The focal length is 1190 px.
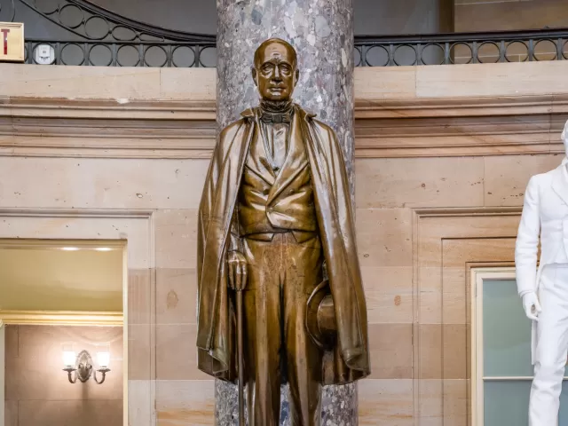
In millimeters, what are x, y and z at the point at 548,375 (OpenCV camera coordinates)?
(1569, 968, 7043)

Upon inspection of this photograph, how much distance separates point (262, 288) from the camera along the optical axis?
5082 mm

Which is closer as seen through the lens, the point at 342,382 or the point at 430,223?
the point at 342,382

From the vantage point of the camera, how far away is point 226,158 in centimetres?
523

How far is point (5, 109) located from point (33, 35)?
2044mm

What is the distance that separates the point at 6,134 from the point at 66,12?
230 centimetres

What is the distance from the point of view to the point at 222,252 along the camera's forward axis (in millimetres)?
5094

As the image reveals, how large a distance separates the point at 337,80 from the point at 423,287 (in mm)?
1945

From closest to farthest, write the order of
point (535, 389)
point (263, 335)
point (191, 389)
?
point (263, 335) < point (535, 389) < point (191, 389)

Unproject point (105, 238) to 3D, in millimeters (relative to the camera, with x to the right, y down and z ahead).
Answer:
(-1293, 183, 8570)

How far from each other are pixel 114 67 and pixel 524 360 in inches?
143

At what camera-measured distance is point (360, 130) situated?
8.61 m

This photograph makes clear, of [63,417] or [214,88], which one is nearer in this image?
[214,88]

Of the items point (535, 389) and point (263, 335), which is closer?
point (263, 335)

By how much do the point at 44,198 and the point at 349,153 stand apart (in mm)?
2463

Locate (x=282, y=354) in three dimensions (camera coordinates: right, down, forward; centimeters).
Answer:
(-1, 61, 512)

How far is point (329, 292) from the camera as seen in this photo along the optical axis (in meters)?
5.16

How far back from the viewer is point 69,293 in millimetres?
11375

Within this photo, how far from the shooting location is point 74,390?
1163cm

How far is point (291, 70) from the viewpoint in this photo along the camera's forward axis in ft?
17.0

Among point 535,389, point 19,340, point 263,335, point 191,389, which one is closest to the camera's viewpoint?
point 263,335

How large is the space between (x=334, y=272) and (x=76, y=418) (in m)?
7.13

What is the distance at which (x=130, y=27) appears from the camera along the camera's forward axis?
28.9 ft
